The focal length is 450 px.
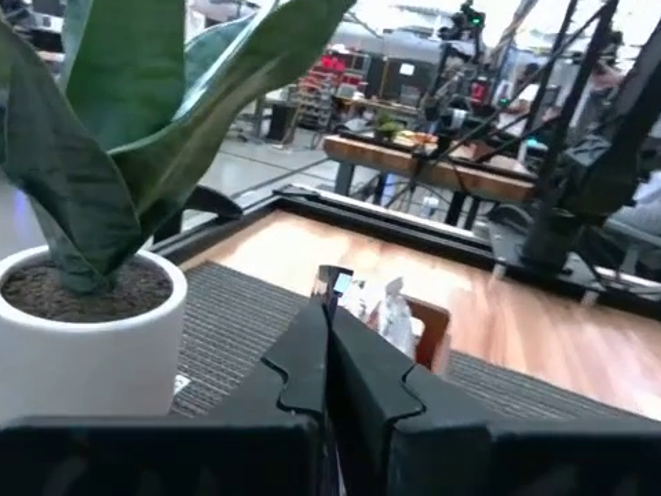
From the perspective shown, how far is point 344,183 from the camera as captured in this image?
1.686m

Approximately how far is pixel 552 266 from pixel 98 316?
1.799 feet

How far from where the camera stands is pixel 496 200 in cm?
160.7

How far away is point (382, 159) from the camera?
1.583m

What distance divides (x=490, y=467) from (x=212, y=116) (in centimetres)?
15.4

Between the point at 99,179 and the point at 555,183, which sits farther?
the point at 555,183

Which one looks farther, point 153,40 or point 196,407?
point 196,407

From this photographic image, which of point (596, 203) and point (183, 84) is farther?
point (596, 203)

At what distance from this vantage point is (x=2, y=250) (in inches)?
81.17

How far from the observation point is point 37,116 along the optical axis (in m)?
0.146

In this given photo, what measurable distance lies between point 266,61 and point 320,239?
1.396 ft

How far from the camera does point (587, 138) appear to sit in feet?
1.778

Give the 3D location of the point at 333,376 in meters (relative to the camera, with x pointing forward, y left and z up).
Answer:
(0.087, 0.000, -0.025)

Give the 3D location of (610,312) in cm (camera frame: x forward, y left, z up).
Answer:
(55.0, -32.7, -7.5)

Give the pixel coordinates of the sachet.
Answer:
(332,281)

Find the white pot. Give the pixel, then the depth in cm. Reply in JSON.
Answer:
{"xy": [83, 338], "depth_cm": 17.4}

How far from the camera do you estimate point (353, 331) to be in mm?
87

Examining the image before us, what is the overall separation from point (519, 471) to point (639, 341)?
0.553 metres

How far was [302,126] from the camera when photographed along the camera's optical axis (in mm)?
5152
